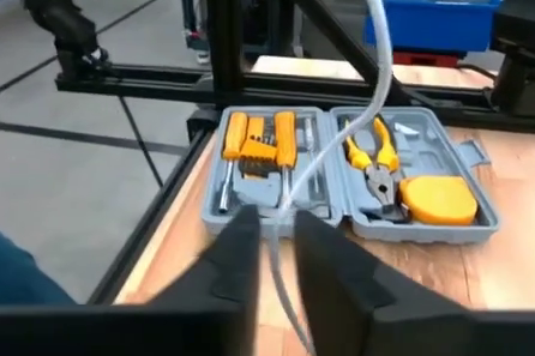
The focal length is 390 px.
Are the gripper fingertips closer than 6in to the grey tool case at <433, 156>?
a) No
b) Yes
a
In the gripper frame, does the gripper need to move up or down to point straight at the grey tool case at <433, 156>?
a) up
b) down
b
